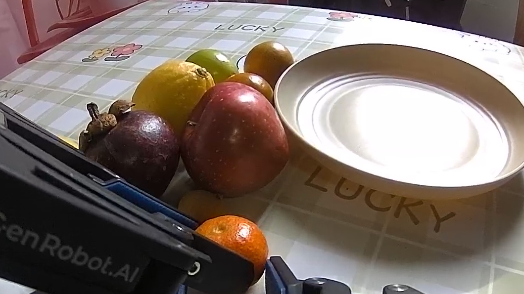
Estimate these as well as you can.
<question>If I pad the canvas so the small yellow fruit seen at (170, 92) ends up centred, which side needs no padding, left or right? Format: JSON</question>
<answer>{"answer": "right"}</answer>
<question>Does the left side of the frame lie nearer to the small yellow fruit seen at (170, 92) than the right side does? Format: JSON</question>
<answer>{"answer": "yes"}</answer>
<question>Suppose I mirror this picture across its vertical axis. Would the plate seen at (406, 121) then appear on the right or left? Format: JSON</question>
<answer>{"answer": "left"}</answer>
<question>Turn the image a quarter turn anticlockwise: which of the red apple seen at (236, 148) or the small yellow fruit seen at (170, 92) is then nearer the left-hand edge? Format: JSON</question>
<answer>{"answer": "the small yellow fruit"}</answer>
